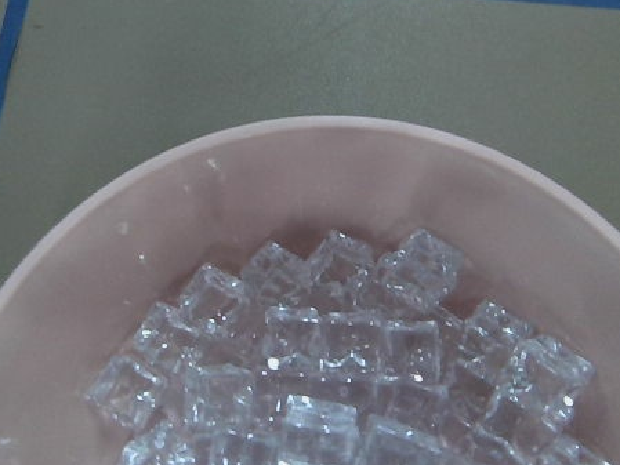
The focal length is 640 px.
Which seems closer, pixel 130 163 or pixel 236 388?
pixel 236 388

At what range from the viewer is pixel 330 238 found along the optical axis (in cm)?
23.1

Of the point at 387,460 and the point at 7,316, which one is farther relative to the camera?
the point at 387,460

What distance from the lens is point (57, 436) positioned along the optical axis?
203 mm

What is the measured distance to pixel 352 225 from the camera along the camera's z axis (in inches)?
8.94

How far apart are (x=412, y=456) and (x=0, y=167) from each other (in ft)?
0.668

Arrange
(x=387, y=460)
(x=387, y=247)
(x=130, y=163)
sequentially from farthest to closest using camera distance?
(x=130, y=163) → (x=387, y=247) → (x=387, y=460)

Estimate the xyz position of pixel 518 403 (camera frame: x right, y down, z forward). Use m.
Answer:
(0.066, 0.054, 0.210)

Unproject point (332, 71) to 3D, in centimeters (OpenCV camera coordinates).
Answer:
(1.0, -7.2, 28.3)

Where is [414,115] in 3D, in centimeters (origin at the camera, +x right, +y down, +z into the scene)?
(4.6, -5.1, 28.1)

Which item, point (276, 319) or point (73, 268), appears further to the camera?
point (276, 319)

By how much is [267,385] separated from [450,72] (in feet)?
0.524

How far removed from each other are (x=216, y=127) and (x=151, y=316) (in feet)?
0.304

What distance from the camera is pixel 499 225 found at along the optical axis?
7.67 inches

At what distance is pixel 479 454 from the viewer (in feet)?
0.709

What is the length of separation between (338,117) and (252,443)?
0.108 meters

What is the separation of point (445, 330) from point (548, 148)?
0.106 meters

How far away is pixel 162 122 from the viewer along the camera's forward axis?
0.276 m

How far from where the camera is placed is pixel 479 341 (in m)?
0.221

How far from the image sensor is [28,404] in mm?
185

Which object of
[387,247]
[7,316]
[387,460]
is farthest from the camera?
[387,247]

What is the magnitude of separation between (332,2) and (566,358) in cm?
18.1

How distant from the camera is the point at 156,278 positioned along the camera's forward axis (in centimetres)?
21.8
